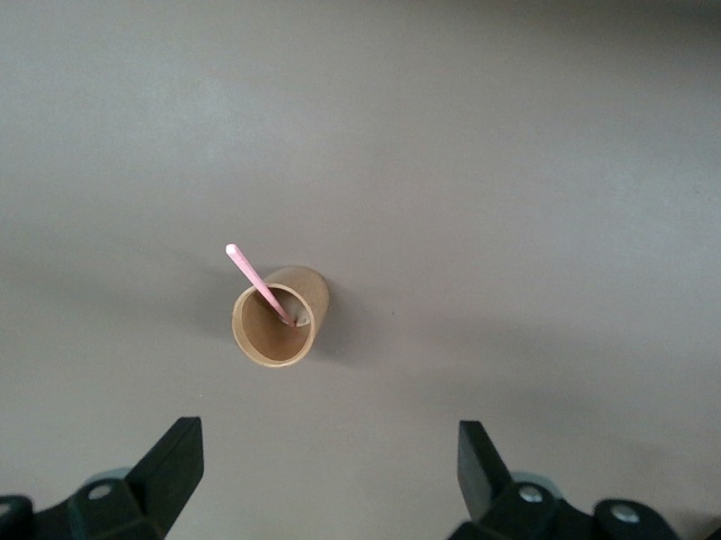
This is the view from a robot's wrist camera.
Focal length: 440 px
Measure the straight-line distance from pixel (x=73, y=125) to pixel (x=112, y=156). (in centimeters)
Around 5.7 centimeters.
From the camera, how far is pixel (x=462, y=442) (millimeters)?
Maybe 141 millimeters.
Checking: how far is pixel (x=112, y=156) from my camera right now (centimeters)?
Roughly 51.6 centimeters.
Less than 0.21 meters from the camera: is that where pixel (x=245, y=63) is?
no
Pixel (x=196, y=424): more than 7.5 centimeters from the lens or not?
yes
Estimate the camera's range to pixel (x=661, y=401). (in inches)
Around 21.4 inches.
